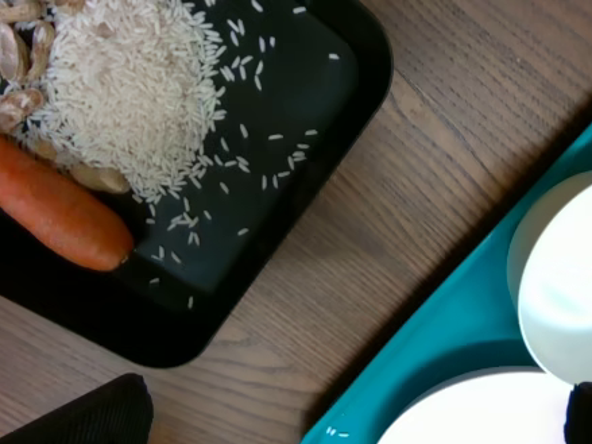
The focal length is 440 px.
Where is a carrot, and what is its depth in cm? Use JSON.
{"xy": [66, 217], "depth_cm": 19.7}
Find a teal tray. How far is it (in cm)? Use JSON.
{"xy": [459, 336], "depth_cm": 26.2}
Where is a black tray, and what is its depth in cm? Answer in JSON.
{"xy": [130, 315], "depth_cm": 22.8}
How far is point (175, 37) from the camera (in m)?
0.195
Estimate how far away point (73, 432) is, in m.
0.070
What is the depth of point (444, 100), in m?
0.219
